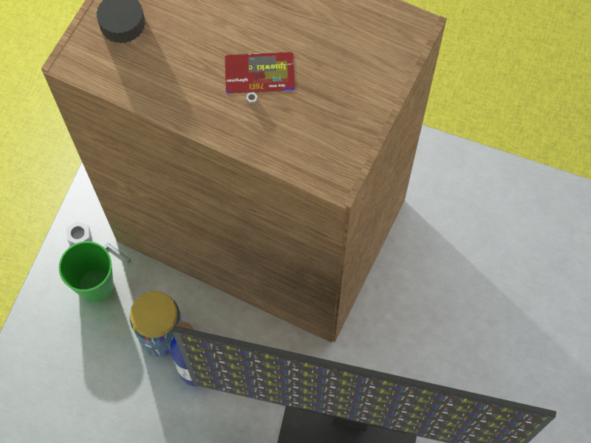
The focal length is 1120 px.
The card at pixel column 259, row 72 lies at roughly 1.40 m from the camera.
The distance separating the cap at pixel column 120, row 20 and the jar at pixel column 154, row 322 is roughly 0.56 m.
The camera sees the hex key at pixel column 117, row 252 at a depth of 1.96 m.
